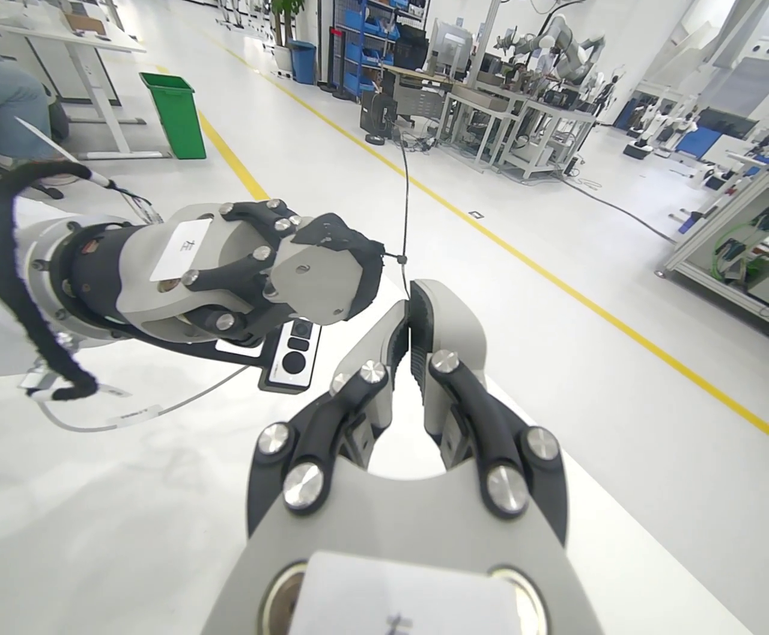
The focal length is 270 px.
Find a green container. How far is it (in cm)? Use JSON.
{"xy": [172, 93], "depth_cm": 176.3}
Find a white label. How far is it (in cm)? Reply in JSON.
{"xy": [180, 252], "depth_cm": 13.4}
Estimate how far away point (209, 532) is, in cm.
26.5
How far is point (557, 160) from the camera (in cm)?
377.9
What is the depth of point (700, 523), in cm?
107.2
